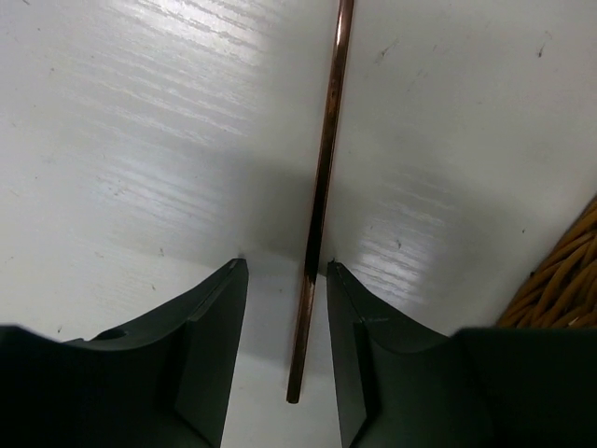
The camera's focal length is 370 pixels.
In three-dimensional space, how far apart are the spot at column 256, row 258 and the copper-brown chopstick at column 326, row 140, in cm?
From the spot at column 256, row 258 to the copper-brown chopstick at column 326, row 140 it is 5.5cm.

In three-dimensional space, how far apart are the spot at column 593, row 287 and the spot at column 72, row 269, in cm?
From the spot at column 593, row 287 to the spot at column 72, row 269 it is 19.9cm.

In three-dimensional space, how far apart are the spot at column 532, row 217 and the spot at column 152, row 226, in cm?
From the spot at column 532, row 217 to the spot at column 152, row 226 it is 14.8cm.

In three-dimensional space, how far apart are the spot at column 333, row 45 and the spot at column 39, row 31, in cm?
From the spot at column 333, row 45 to the spot at column 39, row 31 it is 9.3cm.

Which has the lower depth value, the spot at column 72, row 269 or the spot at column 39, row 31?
Between the spot at column 39, row 31 and the spot at column 72, row 269, the nearer to the camera turns out to be the spot at column 39, row 31.

